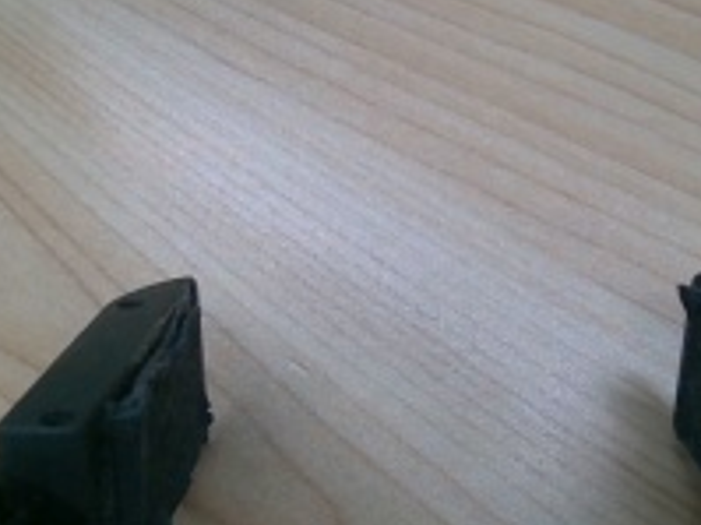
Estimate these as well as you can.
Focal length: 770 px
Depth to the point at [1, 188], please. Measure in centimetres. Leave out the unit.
13.3
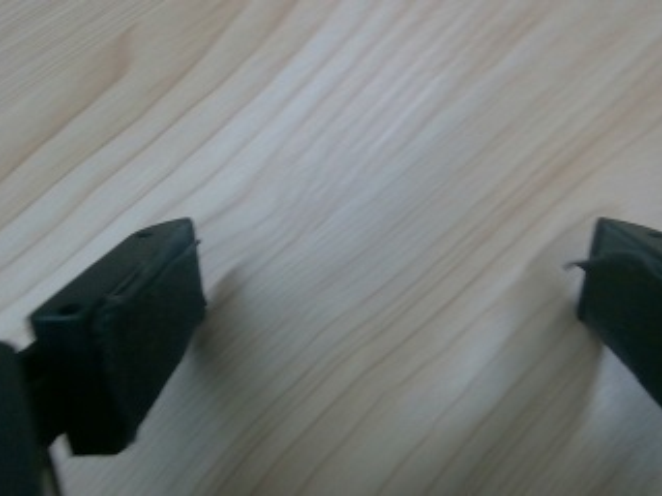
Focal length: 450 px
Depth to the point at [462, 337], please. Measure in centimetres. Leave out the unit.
10.0
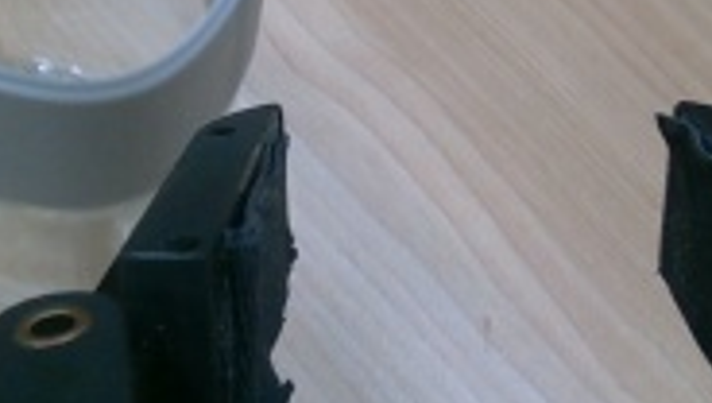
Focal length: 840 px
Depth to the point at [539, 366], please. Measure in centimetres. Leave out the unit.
23.4
